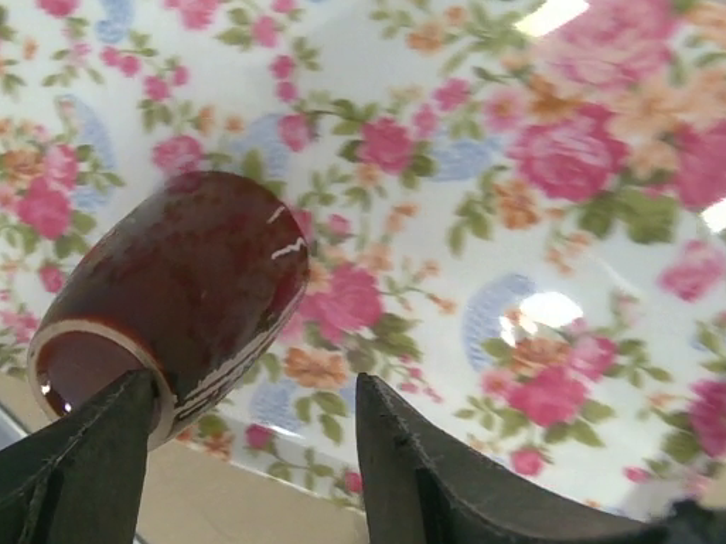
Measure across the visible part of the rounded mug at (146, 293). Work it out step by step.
Physical size ≈ 5.6 cm
Edge pixels: (94, 247), (241, 375)
Apparent size = √((241 - 94)² + (375 - 247)²) = 195 px
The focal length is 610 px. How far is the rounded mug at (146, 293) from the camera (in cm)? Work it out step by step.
Depth = focal length × physical size / apparent size = 610 × 5.6 / 195 = 17.5 cm
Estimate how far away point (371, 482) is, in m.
0.121
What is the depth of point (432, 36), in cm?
17.8
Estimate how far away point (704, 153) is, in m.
0.172
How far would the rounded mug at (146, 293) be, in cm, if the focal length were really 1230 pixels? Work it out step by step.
Depth = focal length × physical size / apparent size = 1230 × 5.6 / 195 = 35.3 cm
